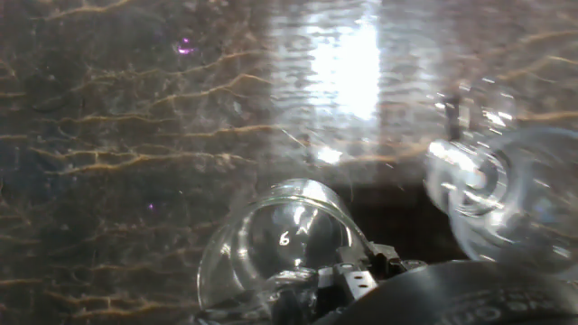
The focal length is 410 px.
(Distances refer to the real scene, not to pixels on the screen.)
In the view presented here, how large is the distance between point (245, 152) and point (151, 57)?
0.122m

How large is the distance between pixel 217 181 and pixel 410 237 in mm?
184

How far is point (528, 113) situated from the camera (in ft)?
1.128

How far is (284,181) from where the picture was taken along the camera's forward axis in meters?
0.375

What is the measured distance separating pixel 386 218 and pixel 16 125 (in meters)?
0.366

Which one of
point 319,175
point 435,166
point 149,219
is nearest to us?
point 435,166

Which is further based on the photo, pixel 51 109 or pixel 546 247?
pixel 51 109

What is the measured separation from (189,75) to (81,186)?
15.3cm

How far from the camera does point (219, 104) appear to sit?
14.74 inches

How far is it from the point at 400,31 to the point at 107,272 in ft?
1.170

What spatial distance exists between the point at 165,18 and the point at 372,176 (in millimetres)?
235

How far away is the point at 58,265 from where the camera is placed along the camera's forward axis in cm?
41.2

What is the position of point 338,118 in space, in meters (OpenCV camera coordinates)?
(0.038, -0.041, 0.363)

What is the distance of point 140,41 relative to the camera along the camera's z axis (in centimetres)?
37.6

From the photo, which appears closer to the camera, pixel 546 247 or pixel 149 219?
pixel 546 247

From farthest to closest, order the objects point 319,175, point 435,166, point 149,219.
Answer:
point 149,219 → point 319,175 → point 435,166

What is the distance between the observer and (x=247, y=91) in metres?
0.370

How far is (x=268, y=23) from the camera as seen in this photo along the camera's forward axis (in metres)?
0.361

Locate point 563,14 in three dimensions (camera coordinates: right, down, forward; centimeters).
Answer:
(21.8, -12.2, 33.2)

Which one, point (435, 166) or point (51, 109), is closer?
point (435, 166)

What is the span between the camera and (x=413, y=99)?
354 millimetres

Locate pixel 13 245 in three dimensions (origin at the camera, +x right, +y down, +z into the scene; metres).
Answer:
(-0.286, 0.081, 0.414)

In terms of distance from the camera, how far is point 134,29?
0.376m
